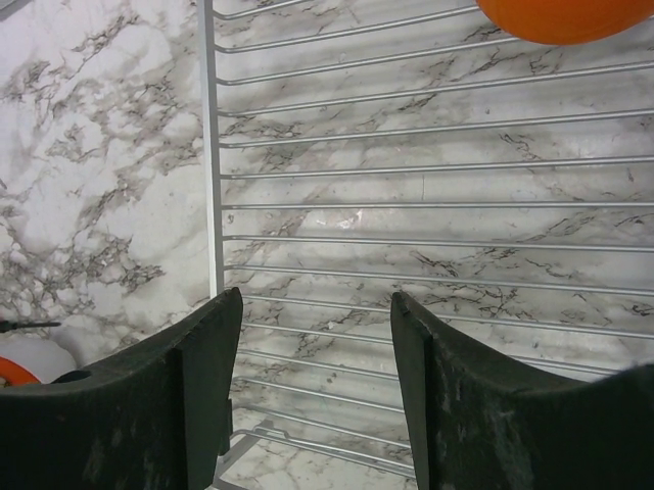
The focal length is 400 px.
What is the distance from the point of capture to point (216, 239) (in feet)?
0.981

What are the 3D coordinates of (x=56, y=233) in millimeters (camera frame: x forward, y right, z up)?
(476, -328, 18)

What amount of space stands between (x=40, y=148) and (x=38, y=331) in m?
0.232

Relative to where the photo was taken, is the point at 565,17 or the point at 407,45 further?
the point at 407,45

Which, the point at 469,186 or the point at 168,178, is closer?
the point at 469,186

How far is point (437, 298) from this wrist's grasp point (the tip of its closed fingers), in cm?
17.7

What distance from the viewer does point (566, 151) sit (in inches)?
10.14

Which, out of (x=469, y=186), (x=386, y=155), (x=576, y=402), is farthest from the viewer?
(x=386, y=155)

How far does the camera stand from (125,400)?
6.7cm

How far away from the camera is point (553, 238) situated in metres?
0.267

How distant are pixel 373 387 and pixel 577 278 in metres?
0.175

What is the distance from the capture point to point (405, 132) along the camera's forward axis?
28.9 centimetres

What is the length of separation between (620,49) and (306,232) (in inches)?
9.67

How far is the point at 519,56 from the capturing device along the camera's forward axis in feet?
0.859

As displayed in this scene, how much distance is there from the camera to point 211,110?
0.286m

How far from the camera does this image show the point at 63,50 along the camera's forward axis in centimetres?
43.5

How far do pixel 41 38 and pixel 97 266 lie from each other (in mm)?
266

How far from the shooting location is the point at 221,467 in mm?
312

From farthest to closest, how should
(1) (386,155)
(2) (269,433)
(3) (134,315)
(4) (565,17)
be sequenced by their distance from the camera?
(3) (134,315) → (2) (269,433) → (1) (386,155) → (4) (565,17)

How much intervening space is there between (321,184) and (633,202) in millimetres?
214

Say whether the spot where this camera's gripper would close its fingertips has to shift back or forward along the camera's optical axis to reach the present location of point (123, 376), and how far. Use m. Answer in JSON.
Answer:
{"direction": "back", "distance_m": 0.075}

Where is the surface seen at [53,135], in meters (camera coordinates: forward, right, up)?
(0.458, -0.320, 0.131)

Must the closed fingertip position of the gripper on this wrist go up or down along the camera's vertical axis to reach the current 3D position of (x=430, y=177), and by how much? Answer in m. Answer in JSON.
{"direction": "up", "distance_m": 0.072}

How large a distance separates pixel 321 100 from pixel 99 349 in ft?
1.265

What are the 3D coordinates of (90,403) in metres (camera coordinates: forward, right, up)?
(0.058, -0.035, -0.023)

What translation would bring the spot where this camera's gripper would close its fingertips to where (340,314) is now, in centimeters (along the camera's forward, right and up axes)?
(18.8, 1.5, -3.7)

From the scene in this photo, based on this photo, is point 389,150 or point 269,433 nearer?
point 389,150
